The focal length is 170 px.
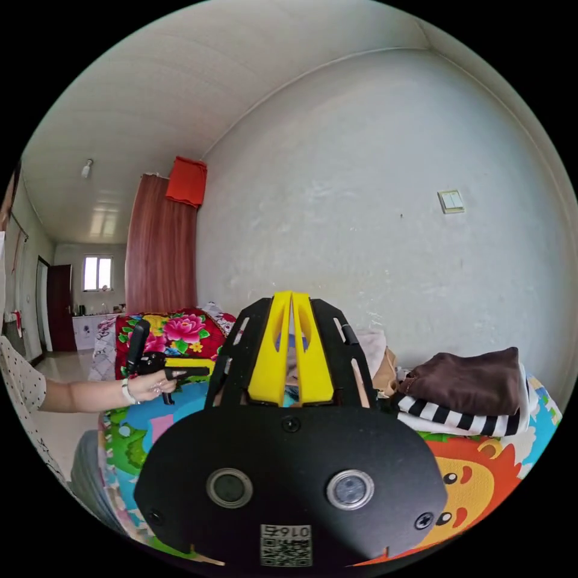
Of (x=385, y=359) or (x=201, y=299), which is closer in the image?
(x=385, y=359)

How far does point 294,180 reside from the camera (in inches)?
40.78

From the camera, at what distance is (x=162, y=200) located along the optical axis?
1.456m

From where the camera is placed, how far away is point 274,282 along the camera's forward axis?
3.850ft

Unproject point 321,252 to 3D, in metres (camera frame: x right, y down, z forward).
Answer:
(0.190, -0.236, 0.967)

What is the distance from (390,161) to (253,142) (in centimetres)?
134.7

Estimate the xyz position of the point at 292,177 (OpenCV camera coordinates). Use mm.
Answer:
(29, -810, 1043)

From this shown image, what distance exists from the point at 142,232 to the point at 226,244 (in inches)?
38.12

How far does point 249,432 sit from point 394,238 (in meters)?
0.936

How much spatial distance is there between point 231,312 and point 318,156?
55.41 inches

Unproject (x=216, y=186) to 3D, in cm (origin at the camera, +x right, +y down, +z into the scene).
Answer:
(-82.9, -122.2, 162.9)

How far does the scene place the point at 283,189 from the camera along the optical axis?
1.091 metres

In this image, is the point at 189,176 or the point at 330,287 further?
the point at 189,176

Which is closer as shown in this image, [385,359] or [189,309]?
[385,359]

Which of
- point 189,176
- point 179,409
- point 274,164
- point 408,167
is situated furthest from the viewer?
point 189,176

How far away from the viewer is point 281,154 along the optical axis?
109.1 centimetres

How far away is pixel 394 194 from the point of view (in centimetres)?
70.6

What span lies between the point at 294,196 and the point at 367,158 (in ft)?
1.752

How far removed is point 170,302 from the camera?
1.545 metres

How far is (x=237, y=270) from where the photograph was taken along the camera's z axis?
4.574 ft

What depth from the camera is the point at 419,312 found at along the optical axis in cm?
68.0

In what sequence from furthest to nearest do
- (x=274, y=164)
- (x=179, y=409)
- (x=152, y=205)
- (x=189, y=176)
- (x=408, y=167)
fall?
1. (x=189, y=176)
2. (x=152, y=205)
3. (x=274, y=164)
4. (x=408, y=167)
5. (x=179, y=409)

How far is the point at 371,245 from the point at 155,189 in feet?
7.331
